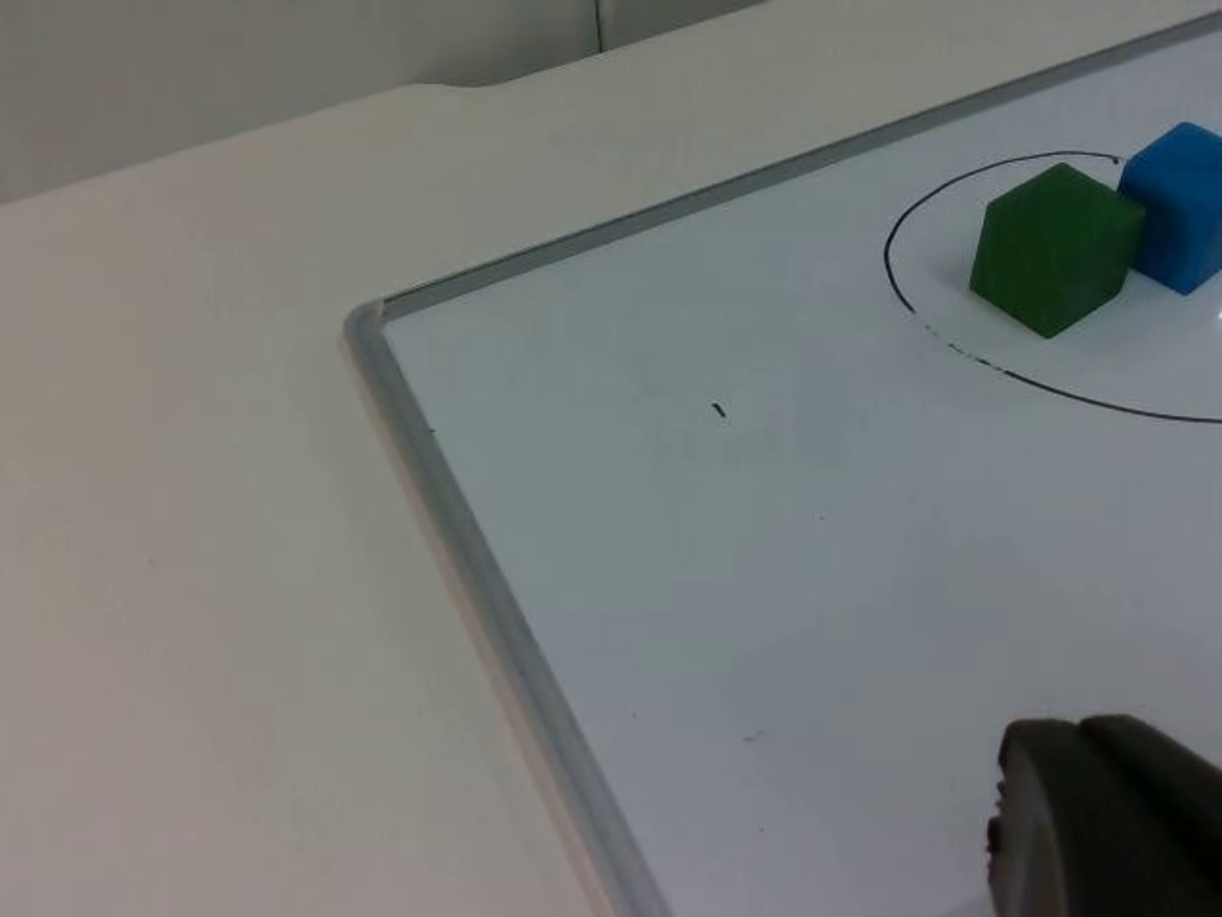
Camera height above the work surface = 0.381 m
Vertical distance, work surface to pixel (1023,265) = 0.035 m
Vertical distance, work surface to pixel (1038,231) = 0.051 m
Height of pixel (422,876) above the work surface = 0.000 m
